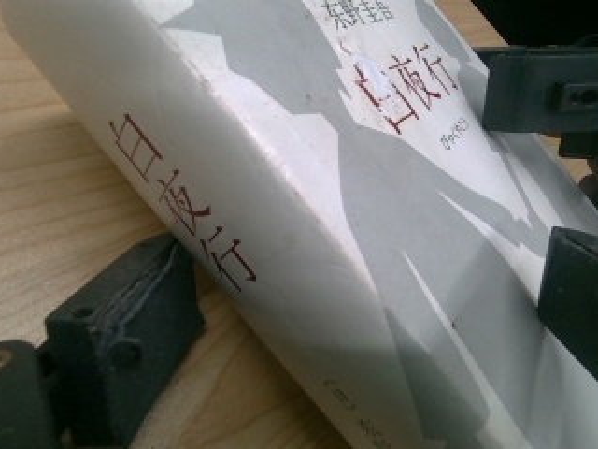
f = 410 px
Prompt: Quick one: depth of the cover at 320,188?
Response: 66 millimetres.

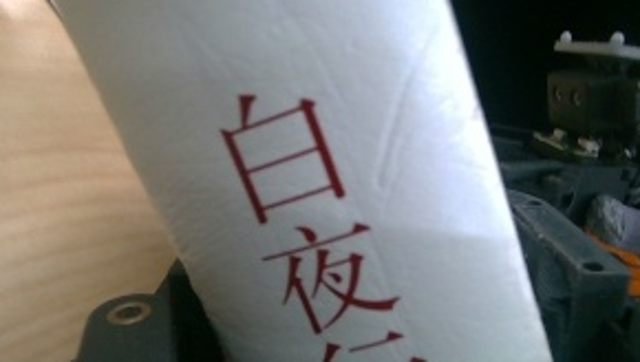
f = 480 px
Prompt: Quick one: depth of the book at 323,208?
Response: 61 millimetres.

